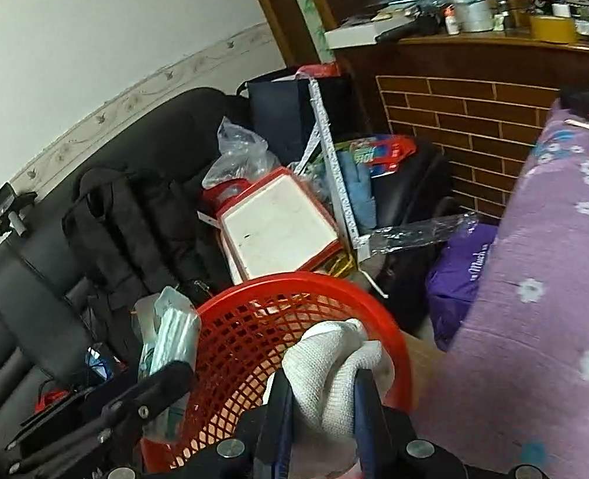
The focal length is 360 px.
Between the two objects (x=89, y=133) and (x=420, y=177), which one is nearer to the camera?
(x=420, y=177)

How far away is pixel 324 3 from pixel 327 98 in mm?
331

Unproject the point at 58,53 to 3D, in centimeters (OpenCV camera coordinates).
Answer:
(-80.5, -66.1, 91.0)

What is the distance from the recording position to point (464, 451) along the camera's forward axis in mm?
170

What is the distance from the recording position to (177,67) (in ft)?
3.937

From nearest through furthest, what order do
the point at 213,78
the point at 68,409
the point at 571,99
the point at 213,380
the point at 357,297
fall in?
the point at 68,409, the point at 357,297, the point at 213,380, the point at 571,99, the point at 213,78

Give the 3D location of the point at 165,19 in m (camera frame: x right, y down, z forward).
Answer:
(-0.497, -0.848, 1.119)

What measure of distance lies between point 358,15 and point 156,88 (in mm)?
737

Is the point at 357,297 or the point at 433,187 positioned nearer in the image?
the point at 357,297

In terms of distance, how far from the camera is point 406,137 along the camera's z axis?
0.952 m

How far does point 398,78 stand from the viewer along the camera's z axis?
935 millimetres

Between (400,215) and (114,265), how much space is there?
0.673m

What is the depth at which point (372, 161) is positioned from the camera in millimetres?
934

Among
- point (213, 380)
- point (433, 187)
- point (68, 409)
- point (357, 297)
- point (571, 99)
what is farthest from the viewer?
point (433, 187)

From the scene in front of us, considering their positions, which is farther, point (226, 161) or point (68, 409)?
point (226, 161)

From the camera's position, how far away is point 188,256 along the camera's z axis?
0.746 m

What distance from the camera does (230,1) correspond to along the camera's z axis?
1259 millimetres

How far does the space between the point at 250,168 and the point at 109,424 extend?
898mm

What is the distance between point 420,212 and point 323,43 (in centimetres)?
78.5

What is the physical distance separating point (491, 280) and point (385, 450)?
0.795 ft

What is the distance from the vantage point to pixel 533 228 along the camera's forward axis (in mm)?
285

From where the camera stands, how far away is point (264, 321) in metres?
0.321

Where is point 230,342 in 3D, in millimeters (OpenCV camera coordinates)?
(-60, 94, 319)
